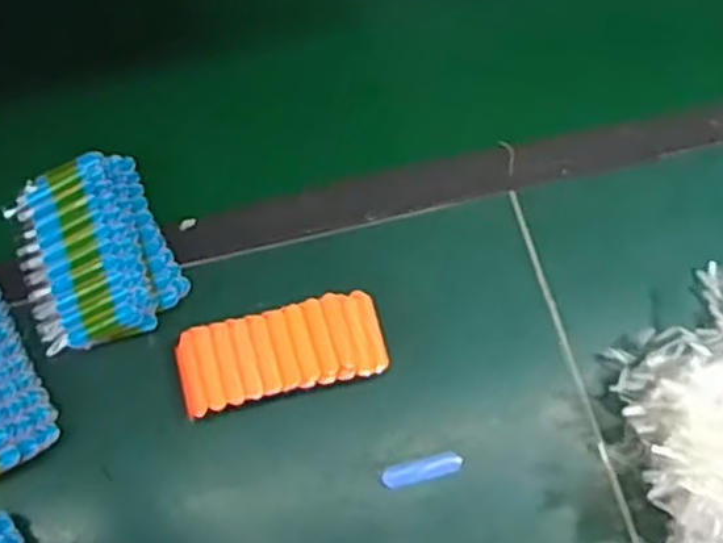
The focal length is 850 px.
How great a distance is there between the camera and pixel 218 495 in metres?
0.710

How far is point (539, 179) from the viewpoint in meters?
0.788

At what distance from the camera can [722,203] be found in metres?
0.800

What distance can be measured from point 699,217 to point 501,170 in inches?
7.22

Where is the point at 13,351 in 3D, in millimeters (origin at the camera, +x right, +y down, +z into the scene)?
(-293, 66, 700)

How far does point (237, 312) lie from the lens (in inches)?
29.39

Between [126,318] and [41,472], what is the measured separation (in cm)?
14.4

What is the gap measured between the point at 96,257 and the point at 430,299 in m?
0.289

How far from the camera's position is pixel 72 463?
70.7 cm

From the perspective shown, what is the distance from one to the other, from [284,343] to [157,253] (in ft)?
0.477

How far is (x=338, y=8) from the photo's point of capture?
133.2 cm

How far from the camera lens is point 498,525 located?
688 mm

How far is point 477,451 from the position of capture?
2.316 feet

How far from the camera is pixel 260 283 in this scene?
758 millimetres

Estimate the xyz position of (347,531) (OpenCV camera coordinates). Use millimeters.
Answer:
(-14, 202, 695)

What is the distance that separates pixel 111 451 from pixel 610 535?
0.404m

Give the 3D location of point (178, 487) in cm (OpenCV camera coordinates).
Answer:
(-15.4, 17.5, 71.1)

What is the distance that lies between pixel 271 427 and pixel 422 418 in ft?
0.411
